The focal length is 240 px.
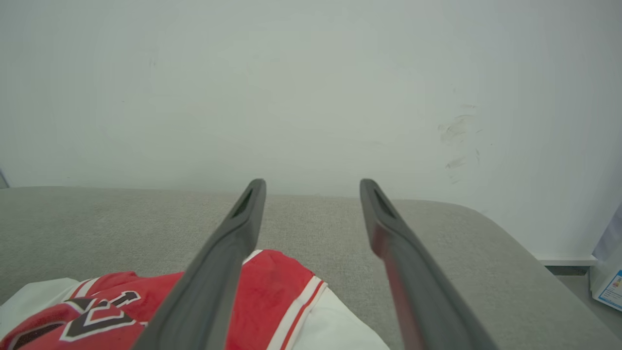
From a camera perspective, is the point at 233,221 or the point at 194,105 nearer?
the point at 233,221

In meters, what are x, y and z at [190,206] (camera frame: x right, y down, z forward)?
(-0.213, 0.060, 0.417)

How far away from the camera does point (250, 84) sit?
1.849ft

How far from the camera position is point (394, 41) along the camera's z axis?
0.509 meters

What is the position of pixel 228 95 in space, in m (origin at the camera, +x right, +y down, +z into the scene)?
(-0.199, -0.190, 0.576)

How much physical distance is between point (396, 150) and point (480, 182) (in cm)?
24.9

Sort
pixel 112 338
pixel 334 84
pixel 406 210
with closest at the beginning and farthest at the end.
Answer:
pixel 112 338 → pixel 406 210 → pixel 334 84

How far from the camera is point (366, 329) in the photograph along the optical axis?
22.2 centimetres

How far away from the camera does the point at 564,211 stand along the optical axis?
637mm

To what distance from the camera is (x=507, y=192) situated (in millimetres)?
625

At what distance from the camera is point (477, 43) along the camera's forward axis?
1.634 feet

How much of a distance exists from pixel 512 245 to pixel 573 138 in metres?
0.451

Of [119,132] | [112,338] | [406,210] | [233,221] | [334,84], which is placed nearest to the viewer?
[233,221]

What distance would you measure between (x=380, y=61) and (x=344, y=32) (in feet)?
0.336

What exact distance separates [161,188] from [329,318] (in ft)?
2.142

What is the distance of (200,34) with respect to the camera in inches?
20.83

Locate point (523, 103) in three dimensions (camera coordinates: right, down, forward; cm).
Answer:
(50.5, -16.4, 53.6)

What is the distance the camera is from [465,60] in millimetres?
513

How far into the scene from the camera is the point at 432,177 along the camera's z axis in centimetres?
62.3

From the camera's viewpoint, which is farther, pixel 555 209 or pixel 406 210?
pixel 555 209

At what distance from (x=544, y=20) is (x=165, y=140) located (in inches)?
36.88

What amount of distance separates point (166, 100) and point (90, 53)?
21.7cm

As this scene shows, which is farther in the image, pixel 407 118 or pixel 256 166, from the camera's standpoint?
pixel 256 166
